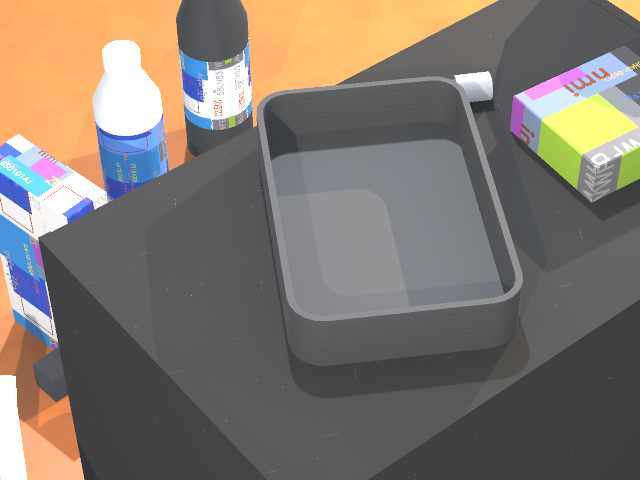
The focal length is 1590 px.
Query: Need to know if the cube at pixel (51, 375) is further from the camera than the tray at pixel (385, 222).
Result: Yep
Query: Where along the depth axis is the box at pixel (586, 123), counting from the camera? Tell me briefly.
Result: Estimated at 0.97m.
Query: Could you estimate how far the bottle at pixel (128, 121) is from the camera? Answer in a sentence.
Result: The depth is 1.28m.
